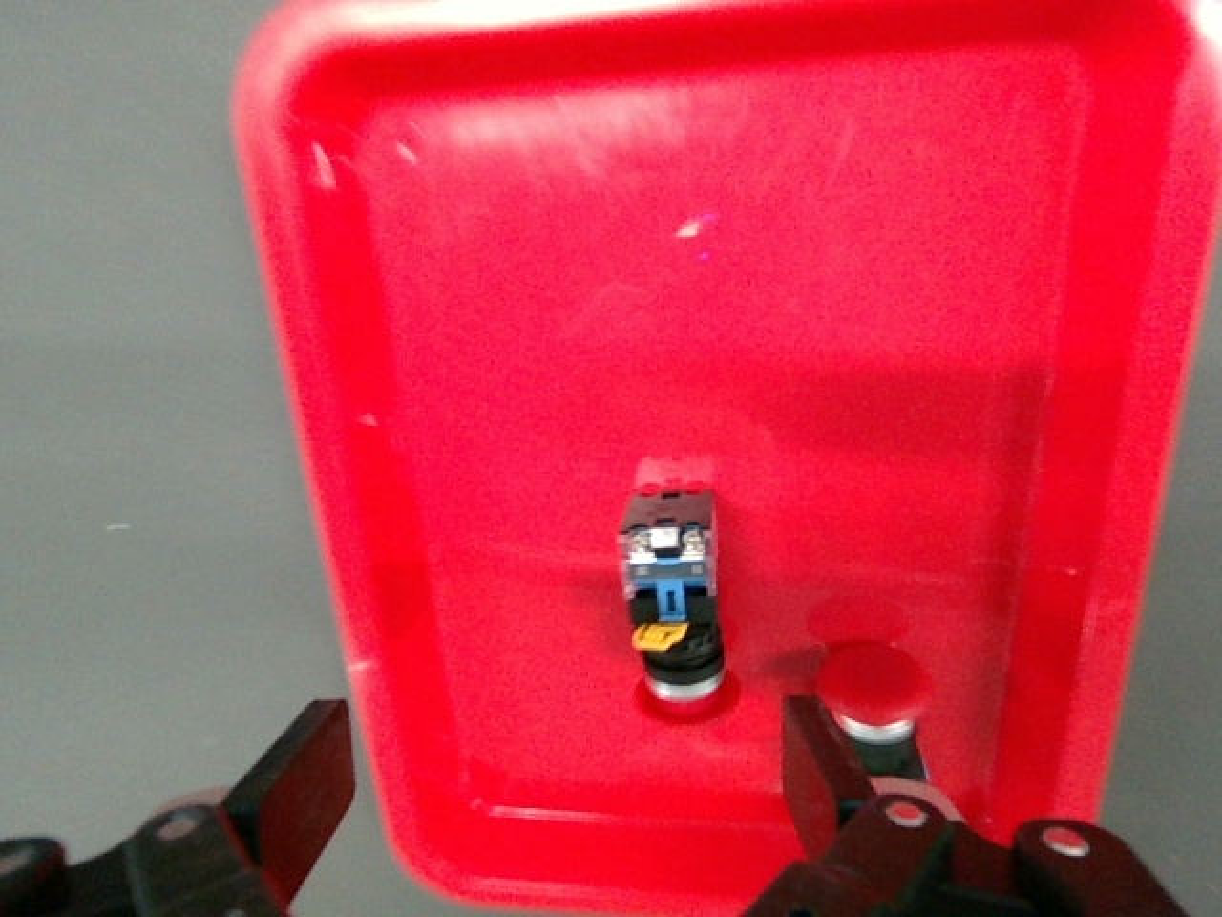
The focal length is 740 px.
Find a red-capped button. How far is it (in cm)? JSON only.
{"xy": [867, 682], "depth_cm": 25.7}
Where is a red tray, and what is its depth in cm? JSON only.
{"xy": [854, 262], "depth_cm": 23.0}
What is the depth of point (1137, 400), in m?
0.209
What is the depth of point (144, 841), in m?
0.102
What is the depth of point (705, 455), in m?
0.259
